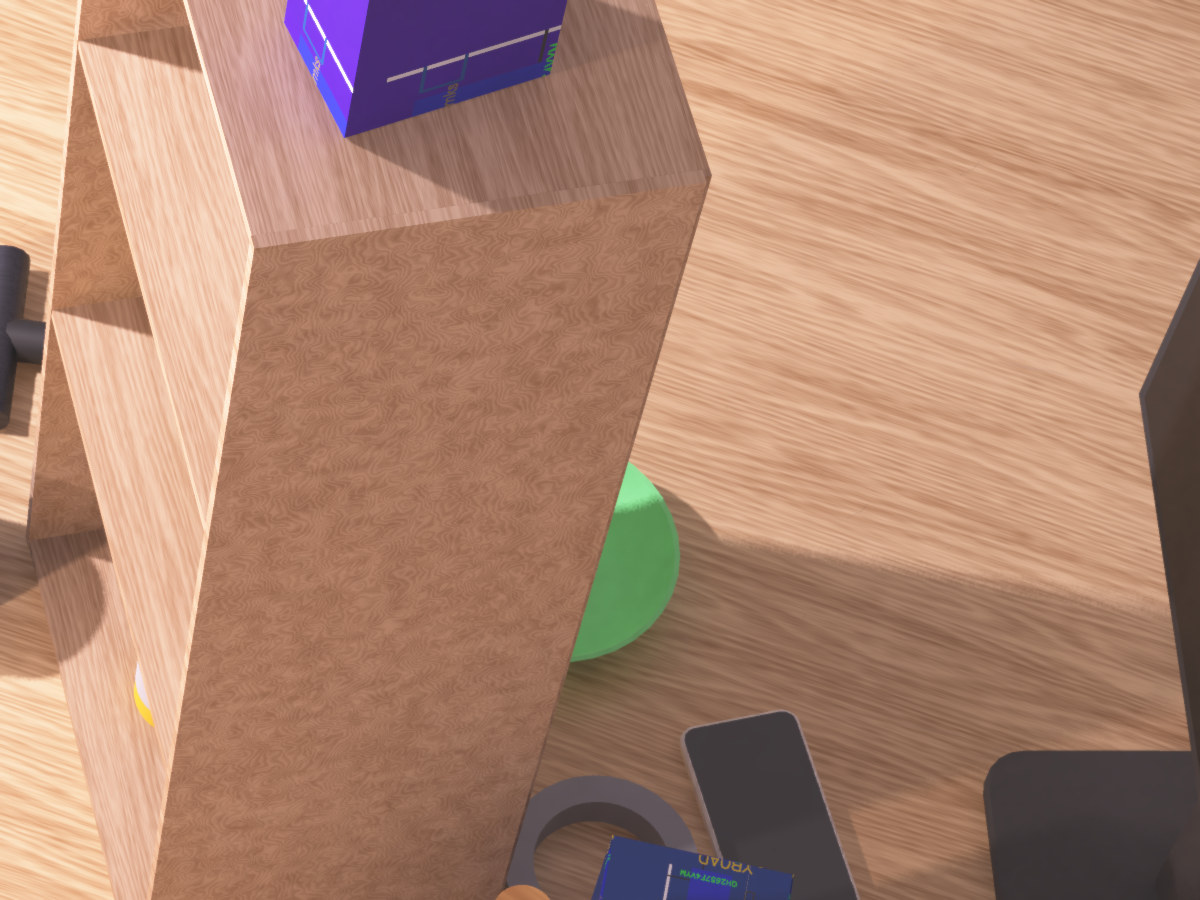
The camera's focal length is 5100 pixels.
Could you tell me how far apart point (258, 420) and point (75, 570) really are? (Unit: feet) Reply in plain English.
Straight-line distance, point (258, 420) to point (75, 570): 2.1 feet.
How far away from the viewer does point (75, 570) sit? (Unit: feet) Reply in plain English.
Judging by eye, point (75, 570) is 9.4 feet from the camera.
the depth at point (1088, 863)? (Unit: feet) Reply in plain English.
The distance between the camera and point (1088, 863) comes out to 9.4 feet.
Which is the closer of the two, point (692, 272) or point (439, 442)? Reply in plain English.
From the camera's viewpoint, the closer of point (692, 272) and point (439, 442) is point (439, 442).
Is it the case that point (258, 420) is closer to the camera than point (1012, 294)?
yes
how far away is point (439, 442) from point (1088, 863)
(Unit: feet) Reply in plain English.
The 3D distance between point (1088, 863) and point (439, 442) comes to 2.3 feet.
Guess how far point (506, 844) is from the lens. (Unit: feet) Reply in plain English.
In camera coordinates, point (506, 844) has a depth of 8.9 feet.
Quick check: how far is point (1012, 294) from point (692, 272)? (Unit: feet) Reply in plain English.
Point (692, 272) lies at a distance from point (1012, 294) of about 0.6 feet.
